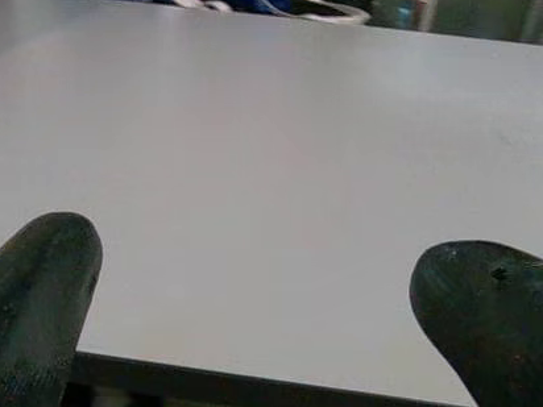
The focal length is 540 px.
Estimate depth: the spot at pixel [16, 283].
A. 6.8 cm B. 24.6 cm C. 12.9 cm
A. 6.8 cm
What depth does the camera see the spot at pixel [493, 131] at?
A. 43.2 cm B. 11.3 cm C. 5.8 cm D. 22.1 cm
A. 43.2 cm
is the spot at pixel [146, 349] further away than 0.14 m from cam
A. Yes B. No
A. Yes
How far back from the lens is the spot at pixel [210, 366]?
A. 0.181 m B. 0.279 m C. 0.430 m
A. 0.181 m
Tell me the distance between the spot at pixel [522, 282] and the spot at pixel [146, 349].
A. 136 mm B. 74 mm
A. 136 mm
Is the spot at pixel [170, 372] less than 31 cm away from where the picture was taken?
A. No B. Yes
B. Yes
